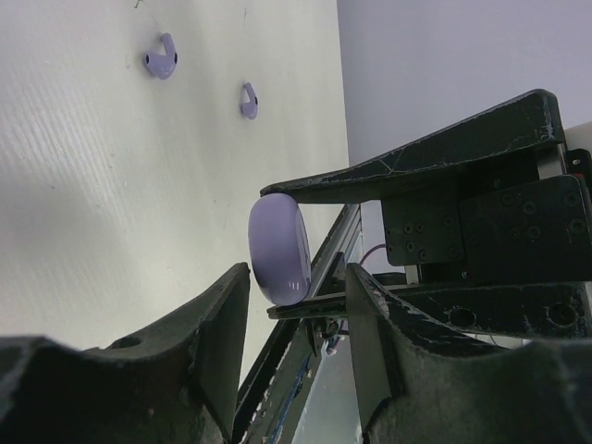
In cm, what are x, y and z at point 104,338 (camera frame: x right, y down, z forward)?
(-10.4, 6.1, 18.8)

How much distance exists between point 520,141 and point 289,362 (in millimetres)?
374

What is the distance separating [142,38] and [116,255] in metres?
0.126

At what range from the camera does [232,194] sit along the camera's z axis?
12.13 inches

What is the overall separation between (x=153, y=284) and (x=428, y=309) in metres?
0.161

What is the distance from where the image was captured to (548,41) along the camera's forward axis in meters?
0.602

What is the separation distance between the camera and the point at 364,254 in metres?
0.889

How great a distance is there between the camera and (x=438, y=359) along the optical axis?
0.052 meters

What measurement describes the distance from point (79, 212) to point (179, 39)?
136mm

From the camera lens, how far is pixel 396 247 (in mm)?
202

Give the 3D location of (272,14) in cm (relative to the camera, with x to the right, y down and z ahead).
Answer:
(-3.1, -21.6, 37.3)

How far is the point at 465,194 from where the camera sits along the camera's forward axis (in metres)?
0.171

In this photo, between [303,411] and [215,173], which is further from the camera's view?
[303,411]

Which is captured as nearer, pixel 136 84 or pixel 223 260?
pixel 136 84

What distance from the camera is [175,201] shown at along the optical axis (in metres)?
0.239

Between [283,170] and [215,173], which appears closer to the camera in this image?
[215,173]

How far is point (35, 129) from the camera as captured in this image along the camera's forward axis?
0.152 m
